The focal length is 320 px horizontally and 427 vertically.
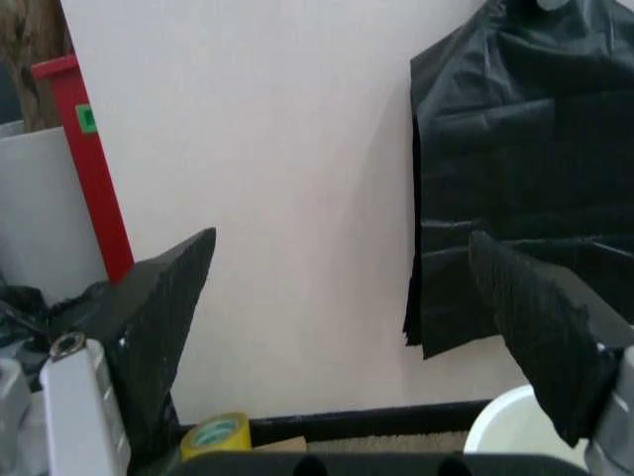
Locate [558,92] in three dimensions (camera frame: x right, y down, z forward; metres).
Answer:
(0.282, -0.131, 0.373)

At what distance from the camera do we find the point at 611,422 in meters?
0.075

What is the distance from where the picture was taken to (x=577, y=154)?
39.0 centimetres

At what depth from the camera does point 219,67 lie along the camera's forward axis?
1.467 ft

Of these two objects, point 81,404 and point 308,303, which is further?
point 308,303

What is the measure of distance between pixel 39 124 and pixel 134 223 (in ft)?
1.653

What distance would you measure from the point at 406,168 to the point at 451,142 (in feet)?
0.380

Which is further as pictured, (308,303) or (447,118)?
(308,303)

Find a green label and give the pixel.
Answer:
[87, 119]

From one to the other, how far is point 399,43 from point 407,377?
43.4cm

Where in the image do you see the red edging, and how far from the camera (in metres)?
(95,178), 0.637 metres

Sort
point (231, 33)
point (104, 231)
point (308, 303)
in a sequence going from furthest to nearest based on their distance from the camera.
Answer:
point (104, 231)
point (308, 303)
point (231, 33)

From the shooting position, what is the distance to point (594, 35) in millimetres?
361

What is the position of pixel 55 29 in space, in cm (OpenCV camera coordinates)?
(-61.6, -37.5, 74.4)

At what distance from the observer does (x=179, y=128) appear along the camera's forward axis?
0.473m

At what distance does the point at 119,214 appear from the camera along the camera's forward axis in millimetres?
651

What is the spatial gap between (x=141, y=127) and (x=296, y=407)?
1.511 ft

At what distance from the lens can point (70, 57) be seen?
567 mm

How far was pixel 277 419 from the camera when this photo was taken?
637 millimetres
